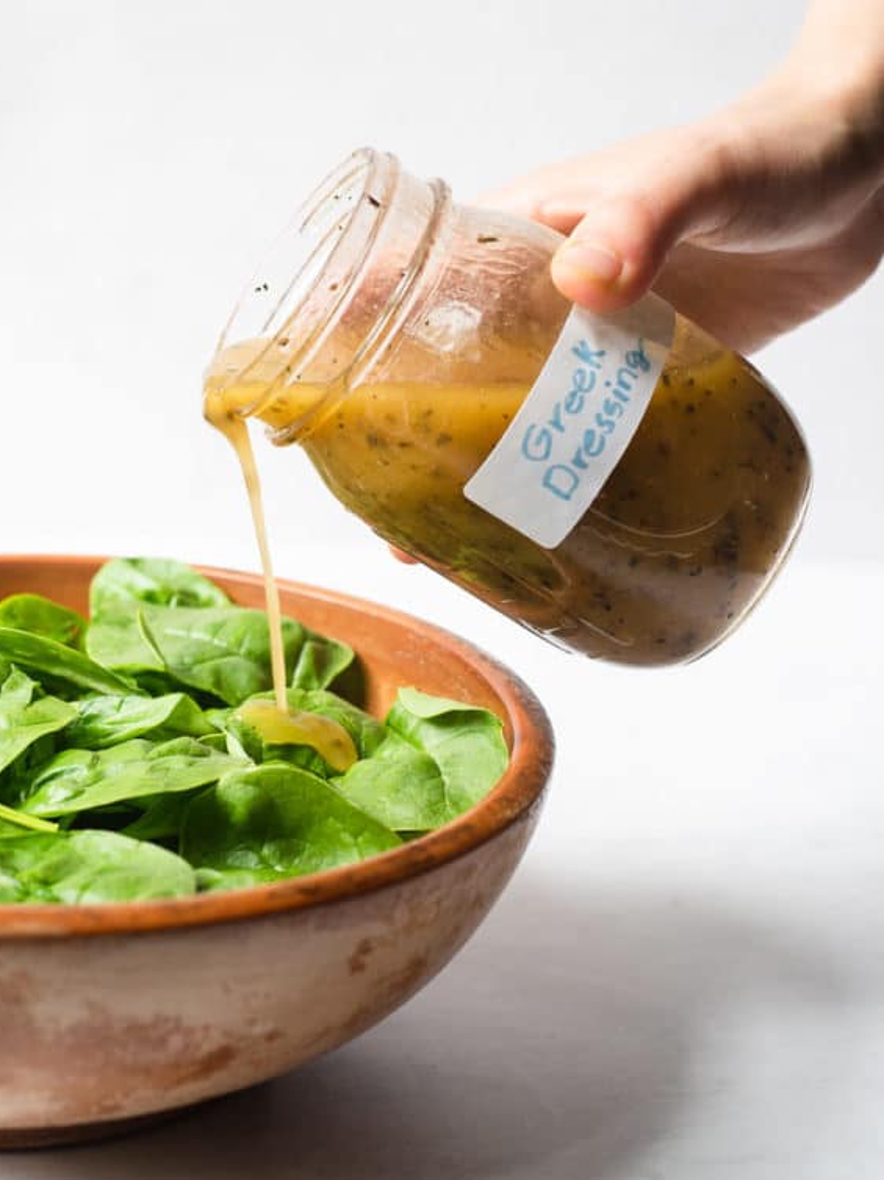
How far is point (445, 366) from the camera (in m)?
0.58
